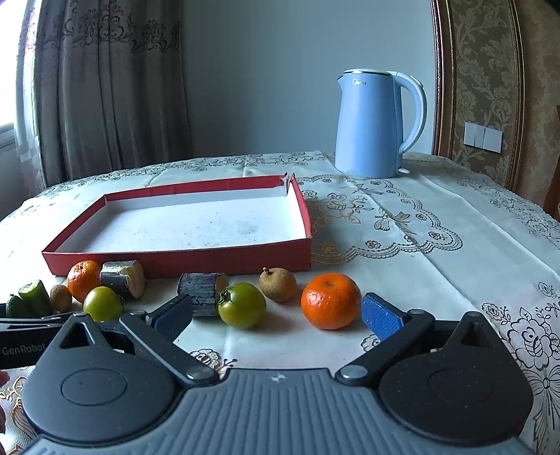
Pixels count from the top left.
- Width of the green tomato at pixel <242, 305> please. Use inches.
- 1.3 inches
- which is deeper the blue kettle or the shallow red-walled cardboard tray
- the blue kettle
